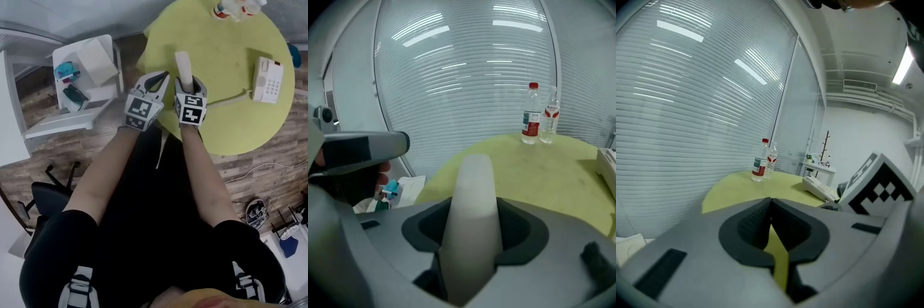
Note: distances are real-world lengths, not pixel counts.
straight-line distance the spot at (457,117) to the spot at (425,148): 328 millimeters
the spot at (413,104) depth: 488 millimeters
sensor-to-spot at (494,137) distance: 408 millimeters
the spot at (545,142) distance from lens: 292 millimeters
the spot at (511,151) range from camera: 284 millimeters
